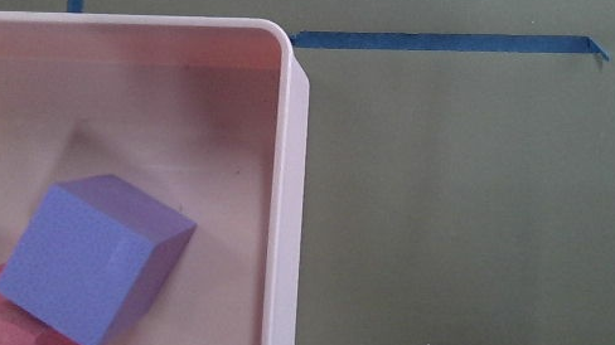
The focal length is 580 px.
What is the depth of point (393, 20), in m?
0.345
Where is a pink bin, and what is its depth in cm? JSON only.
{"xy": [187, 106], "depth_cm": 34.8}
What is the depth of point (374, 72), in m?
0.344
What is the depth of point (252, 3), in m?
0.350
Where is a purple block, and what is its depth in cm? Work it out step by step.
Pixel: (97, 251)
Edge pixels: (53, 327), (134, 188)
Apparent size = √((134 - 53)² + (327 - 188)²) = 161 px
Real size ≈ 8.3 cm
Depth = focal length · real size / apparent size = 580 · 8.3 / 161 = 29.9 cm
